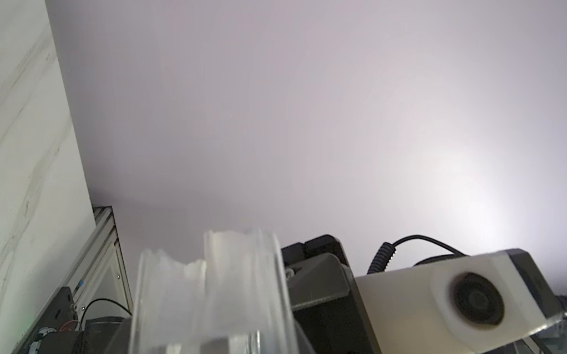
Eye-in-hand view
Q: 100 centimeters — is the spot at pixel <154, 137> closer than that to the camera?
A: yes
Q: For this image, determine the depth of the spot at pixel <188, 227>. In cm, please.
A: Roughly 78.4 centimeters.
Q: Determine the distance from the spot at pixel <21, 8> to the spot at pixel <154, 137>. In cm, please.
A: Roughly 31.0 centimeters in a straight line.
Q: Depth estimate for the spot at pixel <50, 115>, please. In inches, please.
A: Looks like 20.7 inches.
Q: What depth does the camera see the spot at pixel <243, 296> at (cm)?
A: About 8.5 centimeters.
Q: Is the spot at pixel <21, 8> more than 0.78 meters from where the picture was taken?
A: no
